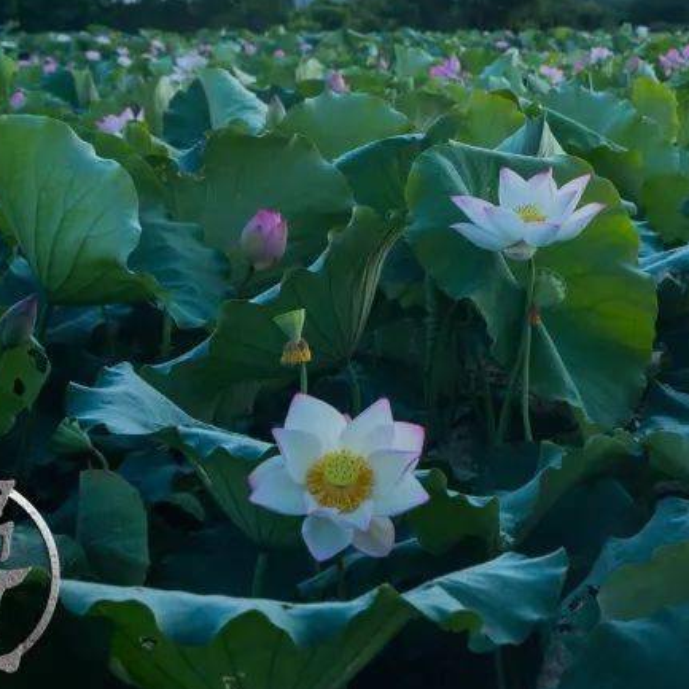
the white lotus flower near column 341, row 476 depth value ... 283 cm
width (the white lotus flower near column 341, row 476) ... 17 cm
